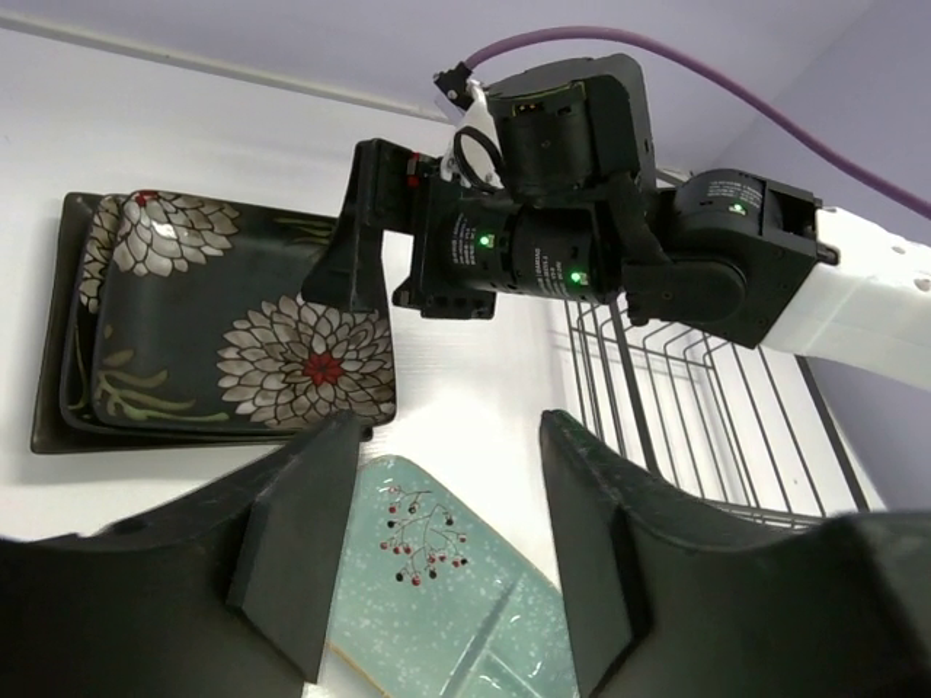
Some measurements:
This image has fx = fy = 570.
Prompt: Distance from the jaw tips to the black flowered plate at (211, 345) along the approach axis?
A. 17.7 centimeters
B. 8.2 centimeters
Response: A

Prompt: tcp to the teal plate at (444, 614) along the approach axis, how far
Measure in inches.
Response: 1.1 inches

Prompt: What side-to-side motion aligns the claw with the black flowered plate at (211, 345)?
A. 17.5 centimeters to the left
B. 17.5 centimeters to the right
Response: A

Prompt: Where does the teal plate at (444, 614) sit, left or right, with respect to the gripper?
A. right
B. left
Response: B

